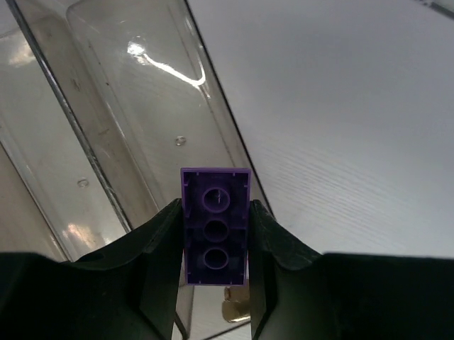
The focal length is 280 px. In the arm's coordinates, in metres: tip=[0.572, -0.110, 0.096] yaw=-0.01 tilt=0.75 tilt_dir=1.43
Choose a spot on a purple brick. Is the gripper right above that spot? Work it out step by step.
Purple brick: at (215, 193)
Spot straight below the gripper: (213, 206)
Offset right in the picture ≈ 0.000 m
Offset up in the picture ≈ 0.010 m
Picture right, in the arm's axes = (cos(yaw), sin(yaw)) = (cos(-0.01), sin(-0.01)) = (1.000, -0.010)
Picture up, in the arm's axes = (-sin(yaw), cos(yaw)) = (0.010, 1.000)
Move = offset right × picture right + offset up × picture up = 0.000 × (1.000, -0.010) + 0.010 × (0.010, 1.000) = (0.000, 0.010) m
New position = tip + move = (0.572, -0.110) + (0.000, 0.010) = (0.572, -0.100) m
Distance to move = √(0.000² + 0.010²) = 0.010 m
Lined up (within 0.02 m)? 0.010 < 0.02, so yes
